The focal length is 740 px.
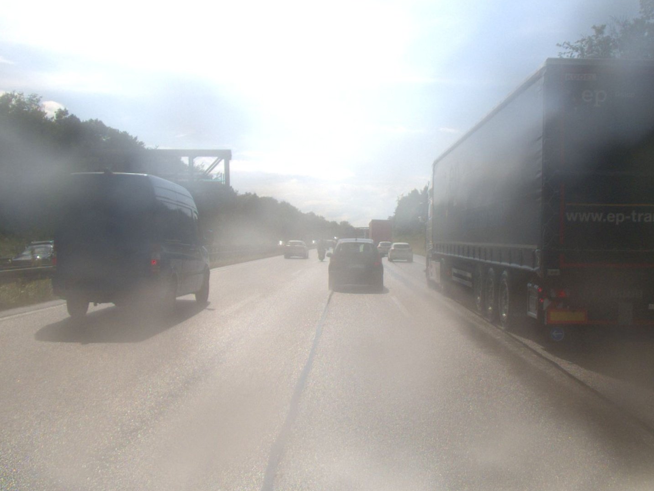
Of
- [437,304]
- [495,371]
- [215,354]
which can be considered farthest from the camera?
[437,304]

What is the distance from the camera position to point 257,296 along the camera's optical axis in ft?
67.7

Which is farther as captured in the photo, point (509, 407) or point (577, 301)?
point (577, 301)

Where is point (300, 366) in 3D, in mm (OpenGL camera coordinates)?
(-321, -1429, -9187)

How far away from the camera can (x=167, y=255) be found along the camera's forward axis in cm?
1398

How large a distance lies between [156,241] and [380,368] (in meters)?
5.63

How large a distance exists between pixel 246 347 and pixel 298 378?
2.70 m

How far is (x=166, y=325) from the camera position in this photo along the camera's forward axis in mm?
13176

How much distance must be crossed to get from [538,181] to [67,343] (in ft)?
23.8

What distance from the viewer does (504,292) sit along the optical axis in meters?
13.4

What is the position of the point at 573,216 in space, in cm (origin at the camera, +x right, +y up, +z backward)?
(329, 37, -970)

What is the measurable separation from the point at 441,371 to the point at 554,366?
1.99 metres

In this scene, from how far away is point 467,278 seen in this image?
18138 millimetres

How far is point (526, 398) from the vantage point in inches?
294

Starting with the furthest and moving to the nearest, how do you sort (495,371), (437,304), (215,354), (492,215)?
(437,304) → (492,215) → (215,354) → (495,371)

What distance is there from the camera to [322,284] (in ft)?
88.0

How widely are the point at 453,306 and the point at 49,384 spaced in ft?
38.4

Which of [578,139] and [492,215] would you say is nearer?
[578,139]

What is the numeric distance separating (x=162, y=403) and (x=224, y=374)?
164 centimetres

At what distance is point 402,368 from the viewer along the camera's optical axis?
9.15 m

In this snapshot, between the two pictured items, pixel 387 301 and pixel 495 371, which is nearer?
pixel 495 371

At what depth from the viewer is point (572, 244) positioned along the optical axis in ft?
31.9

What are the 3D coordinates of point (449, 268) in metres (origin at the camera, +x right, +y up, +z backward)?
(3.41, -0.62, -20.32)
